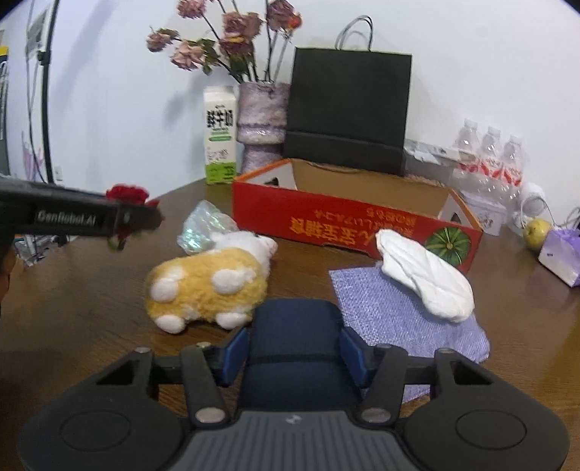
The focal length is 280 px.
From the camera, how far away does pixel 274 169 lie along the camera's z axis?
19.49 inches

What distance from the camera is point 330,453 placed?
4.0 cm

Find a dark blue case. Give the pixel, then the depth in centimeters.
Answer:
(294,334), 17.9 centimeters

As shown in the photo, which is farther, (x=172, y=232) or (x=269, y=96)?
(x=269, y=96)

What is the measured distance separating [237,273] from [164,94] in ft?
2.796

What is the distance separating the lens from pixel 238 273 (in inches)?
7.82

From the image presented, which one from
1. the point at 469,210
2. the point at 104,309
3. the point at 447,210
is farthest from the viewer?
the point at 447,210

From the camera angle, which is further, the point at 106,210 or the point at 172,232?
the point at 172,232

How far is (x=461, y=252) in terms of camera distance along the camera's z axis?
0.969 feet

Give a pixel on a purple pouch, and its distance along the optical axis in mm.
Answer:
(400, 315), 174 mm

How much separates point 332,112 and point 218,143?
26.0 cm

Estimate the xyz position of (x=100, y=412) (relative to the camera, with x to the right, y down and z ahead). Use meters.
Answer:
(-0.045, 0.039, 0.044)

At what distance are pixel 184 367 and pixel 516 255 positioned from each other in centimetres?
55.5

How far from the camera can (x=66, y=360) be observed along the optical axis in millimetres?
163

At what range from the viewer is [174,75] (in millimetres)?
743

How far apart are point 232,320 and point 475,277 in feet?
1.036

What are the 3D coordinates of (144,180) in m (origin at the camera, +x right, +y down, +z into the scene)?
(-0.536, -0.215, 0.935)

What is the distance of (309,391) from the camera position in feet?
0.446

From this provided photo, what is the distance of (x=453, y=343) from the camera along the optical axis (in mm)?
181

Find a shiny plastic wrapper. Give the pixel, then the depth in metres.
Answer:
(203,230), 0.290 metres

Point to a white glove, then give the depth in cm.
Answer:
(427, 281), 18.7 cm
